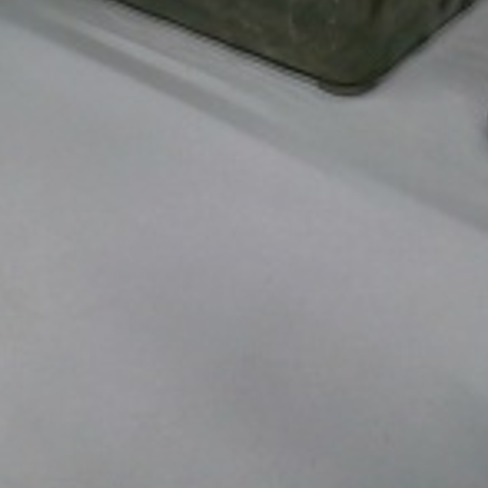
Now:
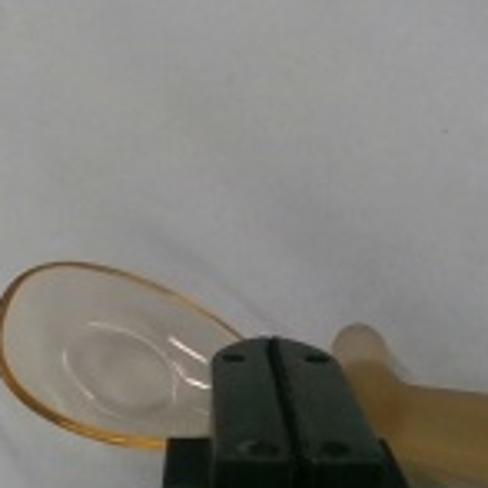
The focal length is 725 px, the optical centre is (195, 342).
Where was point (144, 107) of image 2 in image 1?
[106, 458]
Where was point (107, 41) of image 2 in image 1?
[67, 397]
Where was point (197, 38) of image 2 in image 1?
[147, 382]
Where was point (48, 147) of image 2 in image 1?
out of view
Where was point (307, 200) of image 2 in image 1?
out of view
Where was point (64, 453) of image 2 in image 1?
out of view
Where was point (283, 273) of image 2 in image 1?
out of view
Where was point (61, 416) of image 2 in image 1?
out of view
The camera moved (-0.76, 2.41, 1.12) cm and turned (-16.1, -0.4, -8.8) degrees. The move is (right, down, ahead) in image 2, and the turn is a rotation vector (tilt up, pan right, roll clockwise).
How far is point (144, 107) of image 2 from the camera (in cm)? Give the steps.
Same point in image 1: (106, 458)
Lens distortion: small
With the camera's turn undone = (106, 458) rotated by (16.1, 0.4, 8.8) degrees = (110, 239)
Shift in y = 239 - 107 = 132 px
Pixels from centre = 239 - 342 = -103 px
Depth = (focal length * move down - pixels from centre * move ahead) / shift = (725 * 2.41 - (-103) * 1.12) / 132 = (1747.25 - (-115.36)) / 132 = 1862.61 / 132 = 14.1 cm
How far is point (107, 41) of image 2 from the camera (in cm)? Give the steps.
Same point in image 1: (67, 397)
Lens distortion: small
With the camera's turn undone = (67, 397) rotated by (16.1, 0.4, 8.8) degrees = (78, 171)
Shift in y = 171 - 41 = 130 px
Pixels from centre = 171 - 342 = -171 px
Depth = (focal length * move down - pixels from centre * move ahead) / shift = (725 * 2.41 - (-171) * 1.12) / 130 = (1747.25 - (-191.52)) / 130 = 1938.77 / 130 = 14.9 cm
